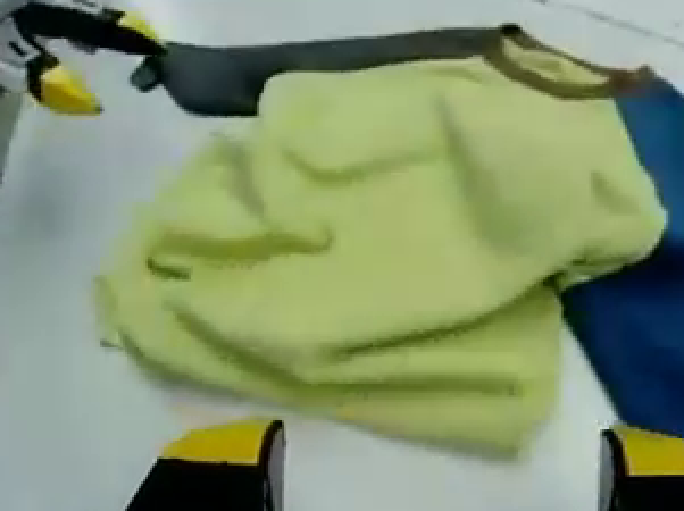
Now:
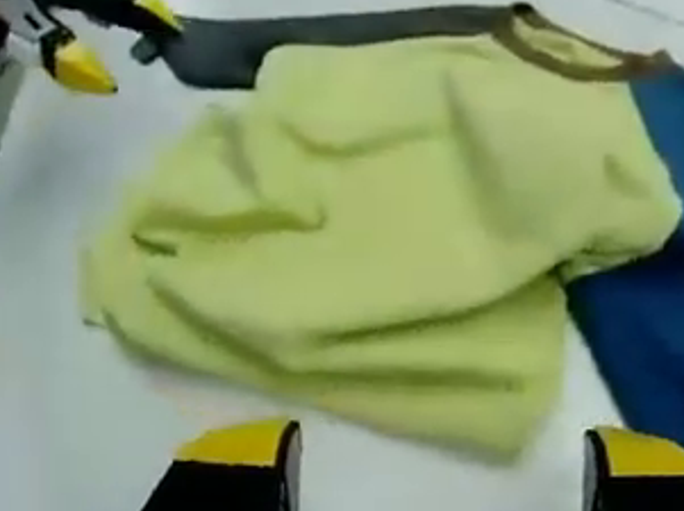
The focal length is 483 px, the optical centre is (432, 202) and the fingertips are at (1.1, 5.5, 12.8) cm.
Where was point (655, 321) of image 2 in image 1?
[646, 325]
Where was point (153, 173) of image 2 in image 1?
[161, 201]
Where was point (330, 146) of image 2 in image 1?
[332, 171]
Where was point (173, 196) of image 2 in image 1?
[183, 222]
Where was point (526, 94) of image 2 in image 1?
[516, 114]
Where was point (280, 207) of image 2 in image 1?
[285, 230]
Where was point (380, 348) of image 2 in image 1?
[389, 359]
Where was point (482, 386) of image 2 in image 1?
[485, 391]
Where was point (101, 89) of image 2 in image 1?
[86, 110]
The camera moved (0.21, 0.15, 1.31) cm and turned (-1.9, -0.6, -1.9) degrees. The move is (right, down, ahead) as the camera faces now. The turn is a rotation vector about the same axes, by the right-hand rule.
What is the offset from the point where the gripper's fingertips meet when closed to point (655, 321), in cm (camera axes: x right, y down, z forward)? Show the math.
Same point in image 1: (646, 325)
Lens distortion: too large to triangulate
Depth by eye ≈ 15.4 cm
Right of the camera ≈ 7.9 cm
Down from the camera ≈ 4.2 cm
Offset = (right, down, depth) − fingertips = (7.9, 4.2, 15.4) − (1.1, 5.5, 12.8) = (6.8, -1.3, 2.6) cm
Is that point where the fingertips would close? no
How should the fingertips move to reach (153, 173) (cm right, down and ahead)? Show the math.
Same point in image 1: (161, 201)
Lens distortion: too large to triangulate
Depth by eye ≈ 25.2 cm
Right of the camera ≈ -16.6 cm
Down from the camera ≈ -1.7 cm
Offset = (right, down, depth) − fingertips = (-16.6, -1.7, 25.2) − (1.1, 5.5, 12.8) = (-17.7, -7.2, 12.4) cm
Is that point where the fingertips would close? no
